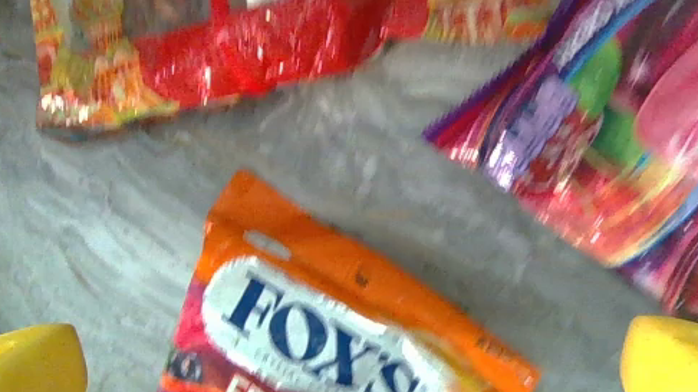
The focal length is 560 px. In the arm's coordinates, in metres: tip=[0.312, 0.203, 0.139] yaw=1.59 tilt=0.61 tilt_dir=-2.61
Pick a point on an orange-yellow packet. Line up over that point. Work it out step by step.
Orange-yellow packet: at (319, 365)
Going straight down, the gripper lands at: (457, 255)
Offset right in the picture ≈ -0.045 m
Offset up in the picture ≈ -0.036 m
Picture right, in the arm's axes = (cos(yaw), sin(yaw)) = (cos(1.59), sin(1.59)) = (-0.019, 1.000)
Picture up, in the arm's axes = (-sin(yaw), cos(yaw)) = (-1.000, -0.019)
Move = offset right × picture right + offset up × picture up = -0.045 × (-0.019, 1.000) + (-0.036) × (-1.000, -0.019) = (0.037, -0.044) m
Goal = tip + move = (0.312, 0.203) + (0.037, -0.044) = (0.349, 0.159) m
Distance to move = √(0.037² + (-0.044)²) = 0.057 m
Lined up to begin with (within 0.02 m)? 0.057 ≥ 0.02, so no
